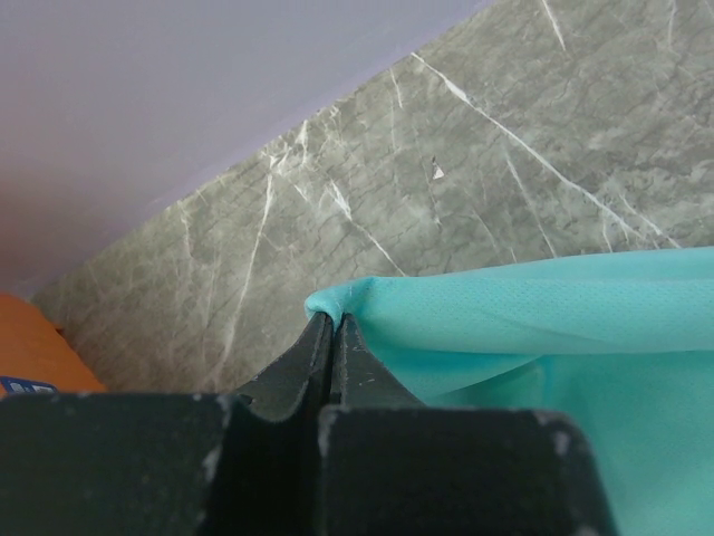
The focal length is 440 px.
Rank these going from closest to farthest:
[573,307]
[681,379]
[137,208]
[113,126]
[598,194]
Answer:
[573,307] → [681,379] → [598,194] → [113,126] → [137,208]

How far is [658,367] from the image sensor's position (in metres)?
0.190

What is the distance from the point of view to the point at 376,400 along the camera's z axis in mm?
77

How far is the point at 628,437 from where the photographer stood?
188 millimetres

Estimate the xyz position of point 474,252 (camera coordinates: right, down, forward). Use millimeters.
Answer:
(64, -10, 233)

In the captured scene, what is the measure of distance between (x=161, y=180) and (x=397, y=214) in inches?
6.69

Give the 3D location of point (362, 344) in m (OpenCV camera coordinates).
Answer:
(0.002, 0.019, 0.112)

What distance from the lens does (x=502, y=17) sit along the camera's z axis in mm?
280

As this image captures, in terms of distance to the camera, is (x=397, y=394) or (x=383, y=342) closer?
(x=397, y=394)

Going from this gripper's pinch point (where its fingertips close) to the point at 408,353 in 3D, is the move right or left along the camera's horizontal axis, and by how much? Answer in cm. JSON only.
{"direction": "right", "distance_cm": 2.7}

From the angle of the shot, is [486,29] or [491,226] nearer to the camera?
[491,226]

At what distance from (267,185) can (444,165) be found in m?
0.117

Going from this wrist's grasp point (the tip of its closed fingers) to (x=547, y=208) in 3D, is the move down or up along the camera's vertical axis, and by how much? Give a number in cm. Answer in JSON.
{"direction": "up", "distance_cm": 5.1}

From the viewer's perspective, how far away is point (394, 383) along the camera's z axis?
8.7cm

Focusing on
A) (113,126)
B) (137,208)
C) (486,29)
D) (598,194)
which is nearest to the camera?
(598,194)

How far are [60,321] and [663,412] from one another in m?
0.366

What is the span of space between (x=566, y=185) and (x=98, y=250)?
31.7 cm

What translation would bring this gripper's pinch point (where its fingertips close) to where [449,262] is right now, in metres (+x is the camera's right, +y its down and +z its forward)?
(0.056, -0.022, 0.086)

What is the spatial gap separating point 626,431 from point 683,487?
1.08 inches

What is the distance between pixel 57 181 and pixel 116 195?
1.41 inches

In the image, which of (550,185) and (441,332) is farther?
(550,185)

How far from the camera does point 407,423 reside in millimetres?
33

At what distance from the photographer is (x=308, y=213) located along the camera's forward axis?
0.900ft

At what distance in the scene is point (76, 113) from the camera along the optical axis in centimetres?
24.2

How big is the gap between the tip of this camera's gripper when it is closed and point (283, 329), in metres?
0.110

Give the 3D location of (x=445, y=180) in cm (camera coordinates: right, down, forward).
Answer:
(5.2, -5.2, 25.3)

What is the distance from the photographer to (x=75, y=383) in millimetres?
227
